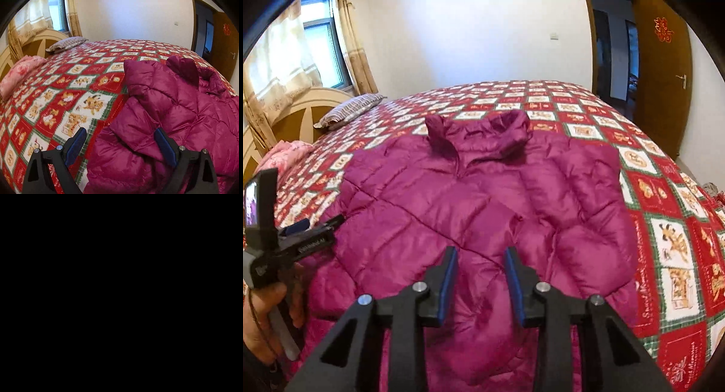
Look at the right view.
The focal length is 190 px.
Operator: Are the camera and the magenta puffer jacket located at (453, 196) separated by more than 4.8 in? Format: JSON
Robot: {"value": true}
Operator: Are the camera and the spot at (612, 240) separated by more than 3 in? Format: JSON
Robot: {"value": true}
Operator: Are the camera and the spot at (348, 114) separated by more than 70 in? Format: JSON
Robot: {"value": false}
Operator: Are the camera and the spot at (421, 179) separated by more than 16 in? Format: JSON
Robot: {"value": false}
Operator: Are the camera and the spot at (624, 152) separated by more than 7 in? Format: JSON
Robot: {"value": true}
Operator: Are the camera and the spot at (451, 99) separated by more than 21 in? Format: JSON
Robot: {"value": true}
